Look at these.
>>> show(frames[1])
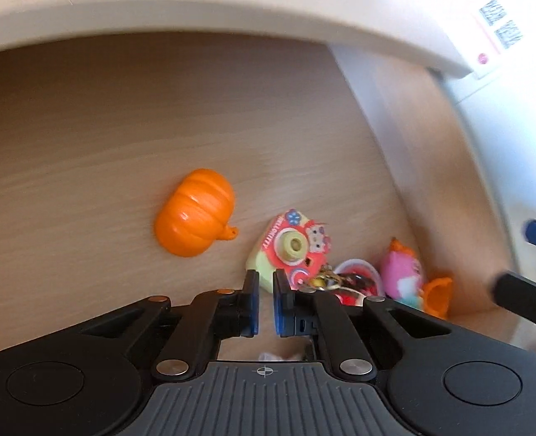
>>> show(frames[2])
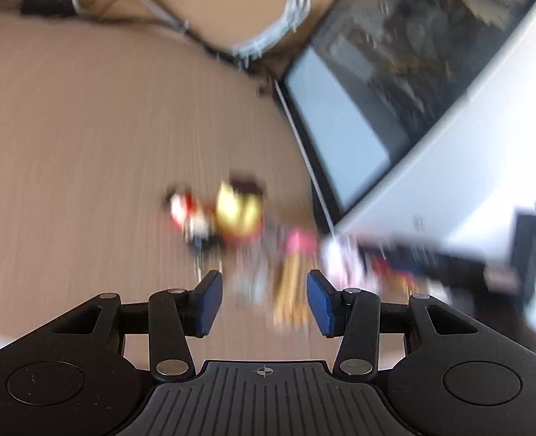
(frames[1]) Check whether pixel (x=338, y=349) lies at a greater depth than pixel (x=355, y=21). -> no
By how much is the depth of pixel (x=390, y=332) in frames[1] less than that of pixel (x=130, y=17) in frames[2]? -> 0.372 metres
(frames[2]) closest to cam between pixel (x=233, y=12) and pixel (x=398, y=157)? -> pixel (x=398, y=157)
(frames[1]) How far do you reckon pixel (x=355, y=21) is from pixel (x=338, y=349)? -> 0.165 metres
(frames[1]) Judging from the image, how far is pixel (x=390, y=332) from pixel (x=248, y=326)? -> 0.047 metres
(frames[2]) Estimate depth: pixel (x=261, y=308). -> 0.257 metres
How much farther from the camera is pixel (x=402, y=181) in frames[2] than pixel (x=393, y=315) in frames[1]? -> 0.197 metres
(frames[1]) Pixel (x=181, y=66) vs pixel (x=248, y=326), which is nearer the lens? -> pixel (x=248, y=326)
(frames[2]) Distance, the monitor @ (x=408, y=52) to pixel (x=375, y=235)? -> 0.216 metres
